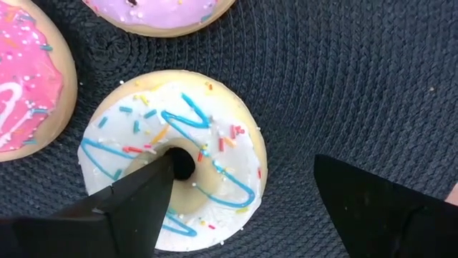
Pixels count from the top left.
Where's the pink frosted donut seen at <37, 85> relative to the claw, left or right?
Left.
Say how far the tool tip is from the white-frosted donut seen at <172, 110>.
Around 0.048 metres.
